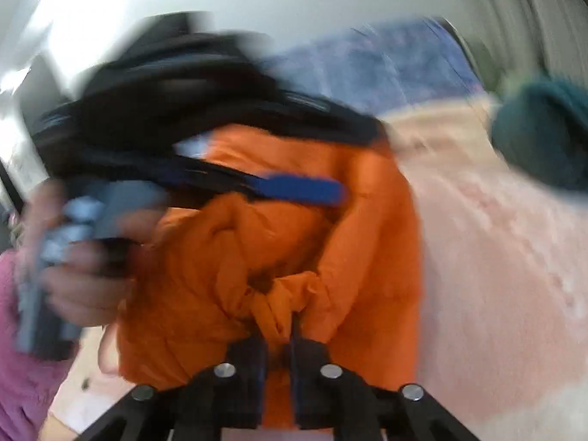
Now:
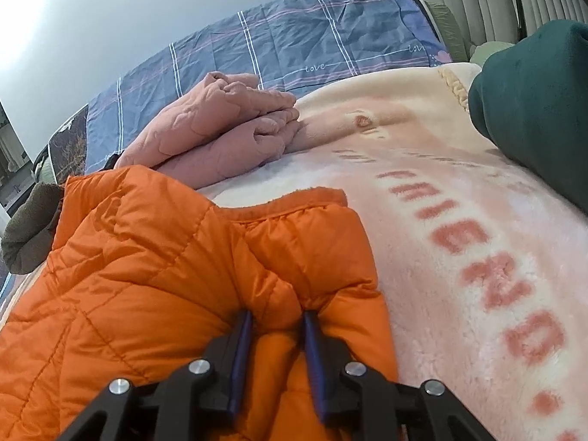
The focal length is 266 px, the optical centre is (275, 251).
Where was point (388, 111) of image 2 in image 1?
[434, 136]
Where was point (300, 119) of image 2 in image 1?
hidden
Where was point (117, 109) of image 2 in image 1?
hidden
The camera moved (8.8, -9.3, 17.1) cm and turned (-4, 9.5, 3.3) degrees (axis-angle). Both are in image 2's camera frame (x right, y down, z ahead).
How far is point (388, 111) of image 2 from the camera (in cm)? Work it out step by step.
Match in image 1: (434, 136)
Lens distortion: too large to triangulate
Depth ≈ 39.1 cm
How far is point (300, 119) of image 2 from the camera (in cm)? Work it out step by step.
Match in image 1: hidden, so can't triangulate
Depth ≈ 45.7 cm
